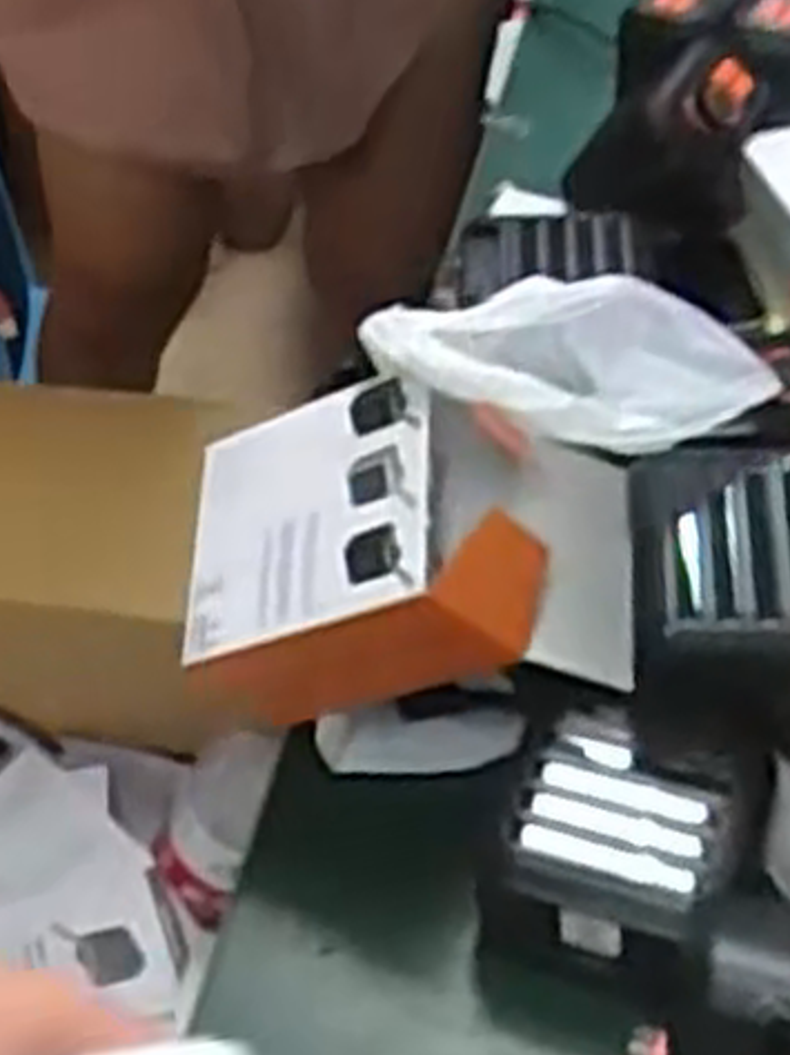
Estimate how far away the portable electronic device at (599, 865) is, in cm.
58.0
